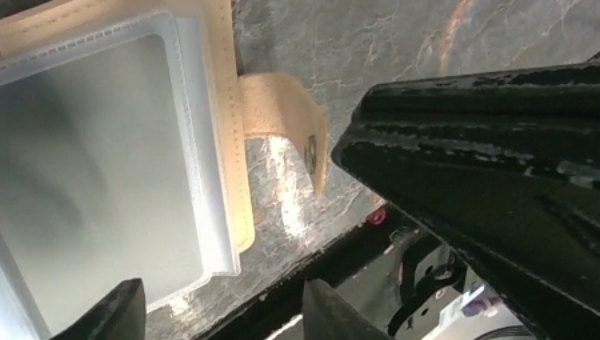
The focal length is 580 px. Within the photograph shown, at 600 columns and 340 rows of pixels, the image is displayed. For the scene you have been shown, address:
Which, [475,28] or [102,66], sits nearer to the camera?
[102,66]

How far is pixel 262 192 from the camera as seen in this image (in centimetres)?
20.5

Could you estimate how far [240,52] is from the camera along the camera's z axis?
16.8 centimetres

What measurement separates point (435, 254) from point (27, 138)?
0.762 ft

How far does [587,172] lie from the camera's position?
0.082 m

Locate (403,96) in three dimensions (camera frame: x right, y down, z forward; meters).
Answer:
(0.017, -0.012, 0.104)

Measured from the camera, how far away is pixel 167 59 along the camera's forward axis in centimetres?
14.1

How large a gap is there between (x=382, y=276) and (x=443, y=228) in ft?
0.642

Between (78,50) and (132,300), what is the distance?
57 millimetres

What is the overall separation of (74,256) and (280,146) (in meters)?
0.079

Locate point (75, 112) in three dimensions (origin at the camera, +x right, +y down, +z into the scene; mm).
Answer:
(-53, -14, 132)

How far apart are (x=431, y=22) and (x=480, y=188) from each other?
0.138m

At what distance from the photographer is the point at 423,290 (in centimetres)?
32.4

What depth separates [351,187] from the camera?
9.53 inches

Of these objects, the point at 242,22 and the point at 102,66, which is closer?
the point at 102,66

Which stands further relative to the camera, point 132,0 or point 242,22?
point 242,22

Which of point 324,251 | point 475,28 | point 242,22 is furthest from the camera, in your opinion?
point 324,251

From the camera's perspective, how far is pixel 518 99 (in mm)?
93

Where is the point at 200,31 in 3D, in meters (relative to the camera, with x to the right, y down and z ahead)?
(-0.025, -0.034, 0.144)

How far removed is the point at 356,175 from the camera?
0.112 m

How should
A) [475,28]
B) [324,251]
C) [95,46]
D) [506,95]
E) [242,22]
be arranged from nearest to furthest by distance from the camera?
[506,95], [95,46], [242,22], [475,28], [324,251]

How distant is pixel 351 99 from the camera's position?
0.698ft

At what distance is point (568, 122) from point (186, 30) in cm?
8.9
